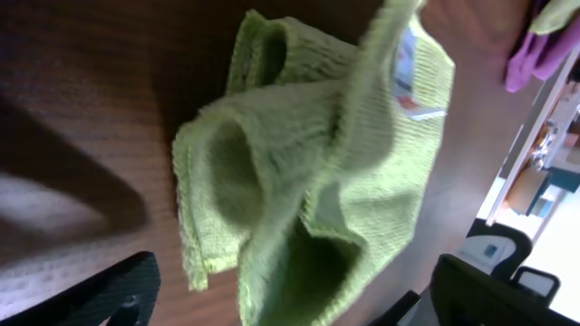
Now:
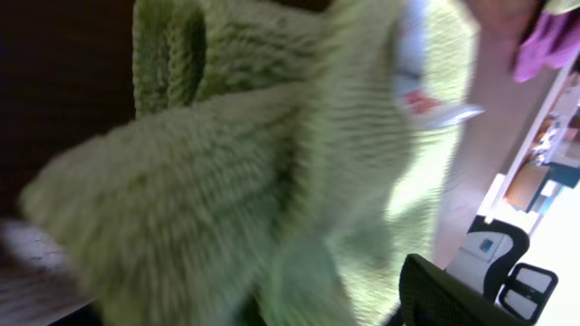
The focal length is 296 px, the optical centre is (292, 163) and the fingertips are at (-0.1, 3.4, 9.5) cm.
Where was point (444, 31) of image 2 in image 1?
[429, 59]
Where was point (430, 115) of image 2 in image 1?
[413, 110]
